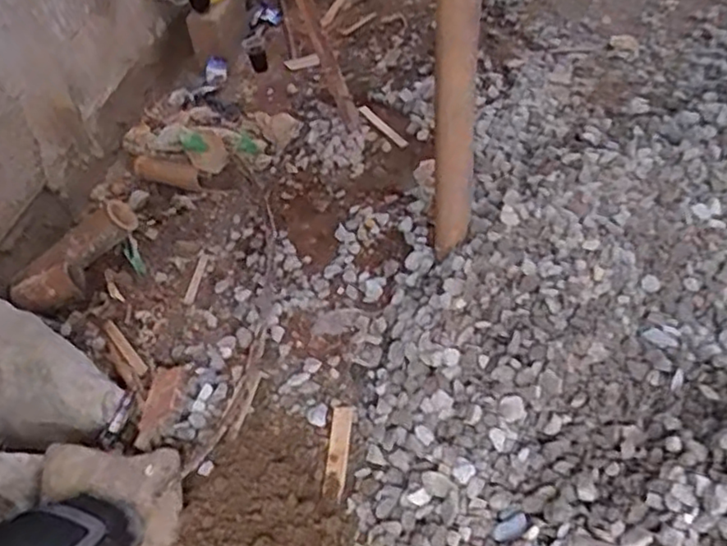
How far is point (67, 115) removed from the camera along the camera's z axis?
1857 mm

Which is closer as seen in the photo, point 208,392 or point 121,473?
point 121,473

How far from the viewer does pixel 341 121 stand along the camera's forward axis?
1966 mm

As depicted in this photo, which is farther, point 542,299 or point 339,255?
point 339,255

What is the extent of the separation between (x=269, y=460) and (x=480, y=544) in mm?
384

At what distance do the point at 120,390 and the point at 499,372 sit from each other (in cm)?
69.3

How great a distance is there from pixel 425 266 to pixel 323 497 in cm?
55.4

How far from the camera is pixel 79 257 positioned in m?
1.500

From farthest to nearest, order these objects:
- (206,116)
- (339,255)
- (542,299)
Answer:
(206,116)
(339,255)
(542,299)

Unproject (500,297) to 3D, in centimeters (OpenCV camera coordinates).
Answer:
(24.9, 4.4, 117.2)

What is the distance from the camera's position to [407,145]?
1780 millimetres

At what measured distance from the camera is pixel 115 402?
120.7 cm

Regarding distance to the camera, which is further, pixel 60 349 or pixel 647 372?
pixel 60 349

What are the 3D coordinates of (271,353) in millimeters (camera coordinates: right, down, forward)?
(-185, 161, 1316)

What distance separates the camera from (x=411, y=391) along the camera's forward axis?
1142 mm

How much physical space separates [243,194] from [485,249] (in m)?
0.822

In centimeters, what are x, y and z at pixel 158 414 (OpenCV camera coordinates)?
(-36.4, 25.1, 116.8)

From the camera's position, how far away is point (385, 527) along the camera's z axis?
38.31 inches

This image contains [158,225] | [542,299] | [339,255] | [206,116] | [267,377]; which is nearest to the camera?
[542,299]

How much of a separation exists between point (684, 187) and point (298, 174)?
990mm

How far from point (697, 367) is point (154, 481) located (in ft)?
2.851

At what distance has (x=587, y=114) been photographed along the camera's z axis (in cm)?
165.4

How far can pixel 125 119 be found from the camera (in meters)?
2.169
